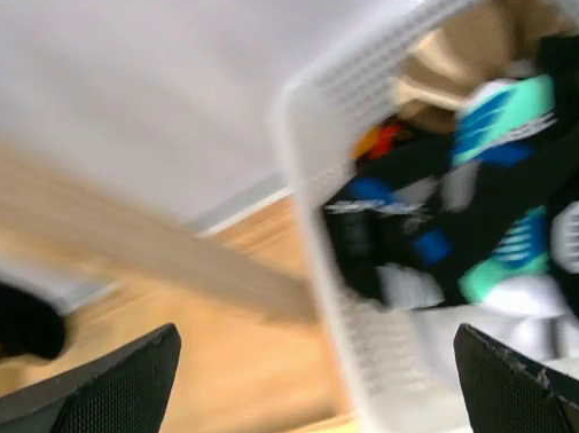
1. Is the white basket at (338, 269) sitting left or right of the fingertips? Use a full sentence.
With the gripper as reference, the white basket at (338, 269) sits to the right.
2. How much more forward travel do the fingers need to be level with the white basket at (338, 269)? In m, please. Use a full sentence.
The fingertips would come level with the white basket at (338, 269) after a forward move of 0.151 metres.
